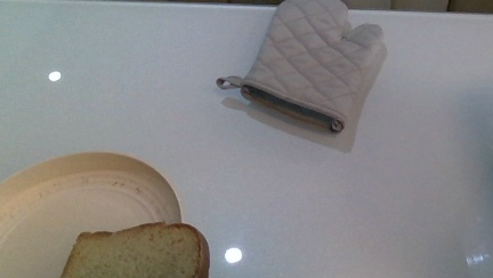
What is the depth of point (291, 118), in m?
0.58
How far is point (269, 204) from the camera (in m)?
0.51
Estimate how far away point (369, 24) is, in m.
0.67
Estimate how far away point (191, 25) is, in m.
0.68
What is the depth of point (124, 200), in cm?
49.2
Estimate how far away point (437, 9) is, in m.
0.88
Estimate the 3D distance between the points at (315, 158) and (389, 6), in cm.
44.1
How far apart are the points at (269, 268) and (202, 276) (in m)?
0.10
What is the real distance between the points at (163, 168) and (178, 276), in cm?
17.9
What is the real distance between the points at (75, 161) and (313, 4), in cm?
41.1
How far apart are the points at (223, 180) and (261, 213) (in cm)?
7.4
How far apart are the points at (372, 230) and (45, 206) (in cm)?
36.4
